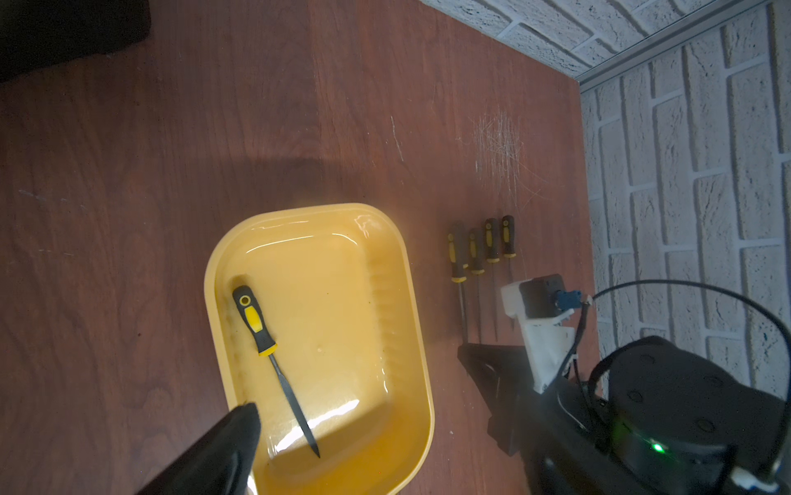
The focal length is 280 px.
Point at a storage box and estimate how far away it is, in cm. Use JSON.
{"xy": [417, 343], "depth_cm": 27.2}
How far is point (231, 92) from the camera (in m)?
0.258
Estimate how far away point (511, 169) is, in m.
0.464
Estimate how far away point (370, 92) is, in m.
0.332
